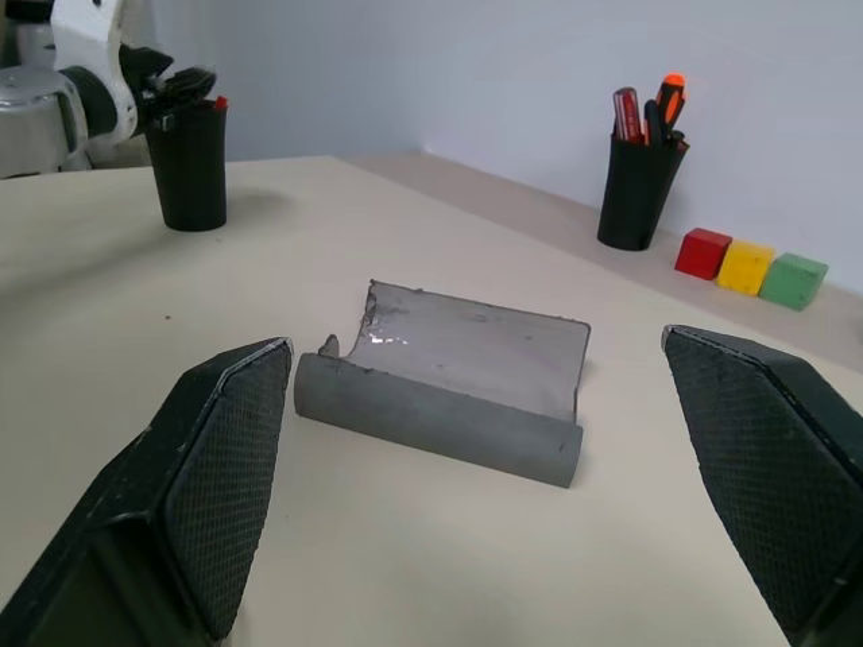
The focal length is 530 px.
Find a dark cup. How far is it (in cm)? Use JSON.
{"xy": [186, 140], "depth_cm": 46.4}
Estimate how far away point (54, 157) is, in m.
0.35
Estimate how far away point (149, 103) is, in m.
0.41
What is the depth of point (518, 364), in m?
0.33
